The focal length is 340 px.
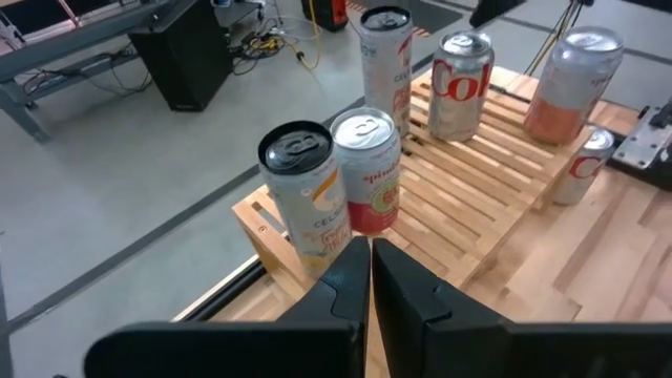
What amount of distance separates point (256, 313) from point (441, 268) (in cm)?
29.4

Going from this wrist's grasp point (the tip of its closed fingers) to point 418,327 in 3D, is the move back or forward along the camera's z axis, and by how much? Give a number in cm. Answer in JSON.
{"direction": "back", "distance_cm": 4.9}

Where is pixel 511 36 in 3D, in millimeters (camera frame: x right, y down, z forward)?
(1306, -1178, 2545)

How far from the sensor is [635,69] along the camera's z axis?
6.841ft

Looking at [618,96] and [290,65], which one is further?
[290,65]

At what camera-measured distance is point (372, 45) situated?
356mm

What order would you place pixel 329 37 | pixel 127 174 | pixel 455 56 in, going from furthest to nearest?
pixel 329 37 > pixel 127 174 > pixel 455 56

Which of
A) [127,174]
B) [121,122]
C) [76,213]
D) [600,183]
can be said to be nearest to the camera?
[600,183]

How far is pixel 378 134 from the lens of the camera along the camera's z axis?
0.288m

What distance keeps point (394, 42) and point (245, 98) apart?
224.2 cm

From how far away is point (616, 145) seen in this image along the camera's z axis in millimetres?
610

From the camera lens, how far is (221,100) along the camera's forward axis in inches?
95.30

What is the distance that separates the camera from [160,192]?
1.885m

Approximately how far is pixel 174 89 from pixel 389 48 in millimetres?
2238

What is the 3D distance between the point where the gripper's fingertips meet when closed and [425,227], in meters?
0.269

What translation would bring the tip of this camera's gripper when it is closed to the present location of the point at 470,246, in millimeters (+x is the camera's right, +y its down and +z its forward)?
(124, 36, 234)

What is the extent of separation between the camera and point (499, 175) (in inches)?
15.67

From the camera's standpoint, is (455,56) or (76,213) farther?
(76,213)

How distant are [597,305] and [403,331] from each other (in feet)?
1.714

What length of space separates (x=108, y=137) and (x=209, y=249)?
4.378 feet

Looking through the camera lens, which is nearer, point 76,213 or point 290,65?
point 76,213

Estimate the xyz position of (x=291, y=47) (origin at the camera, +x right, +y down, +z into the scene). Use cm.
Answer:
(-39.6, -120.2, 282.4)

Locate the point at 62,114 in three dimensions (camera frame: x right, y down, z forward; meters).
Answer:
(-2.069, -0.577, 2.516)

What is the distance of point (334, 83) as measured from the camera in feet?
7.894

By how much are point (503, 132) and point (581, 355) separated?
0.464 meters

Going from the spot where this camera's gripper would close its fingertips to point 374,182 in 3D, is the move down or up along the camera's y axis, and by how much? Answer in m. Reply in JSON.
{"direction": "up", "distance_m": 0.028}

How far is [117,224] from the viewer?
1769 mm
